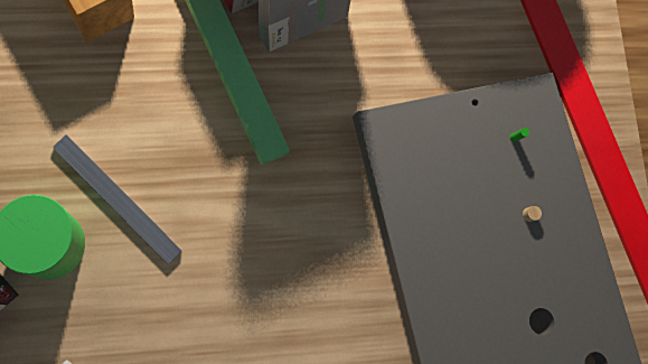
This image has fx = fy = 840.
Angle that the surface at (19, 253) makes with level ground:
0 deg
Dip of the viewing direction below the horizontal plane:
77 deg
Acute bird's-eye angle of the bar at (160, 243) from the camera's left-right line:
43 deg
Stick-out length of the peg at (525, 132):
1.8 cm
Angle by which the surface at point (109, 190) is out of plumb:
89 deg
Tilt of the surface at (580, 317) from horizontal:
0 deg
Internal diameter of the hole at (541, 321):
1.6 cm
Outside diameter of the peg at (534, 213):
0.9 cm
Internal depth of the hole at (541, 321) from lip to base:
1.2 cm
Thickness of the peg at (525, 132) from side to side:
0.5 cm
